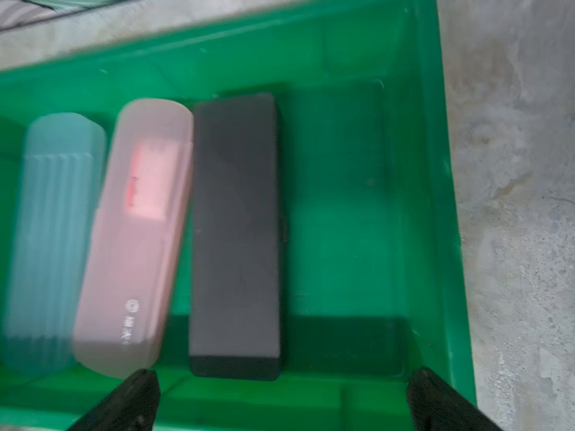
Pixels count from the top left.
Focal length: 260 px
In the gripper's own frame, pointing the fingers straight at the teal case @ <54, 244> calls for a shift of 20.6 cm to the left and 2.9 cm down.
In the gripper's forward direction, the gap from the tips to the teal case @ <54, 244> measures 14.8 cm.
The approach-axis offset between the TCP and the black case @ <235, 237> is 10.9 cm.
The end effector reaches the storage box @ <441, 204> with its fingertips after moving 8.1 cm to the right, 4.1 cm up and 6.2 cm forward.
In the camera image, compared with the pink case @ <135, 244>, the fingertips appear lower.
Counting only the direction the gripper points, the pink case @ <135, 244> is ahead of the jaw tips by 13.1 cm.
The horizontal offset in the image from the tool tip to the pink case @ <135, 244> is 12.0 cm to the left.
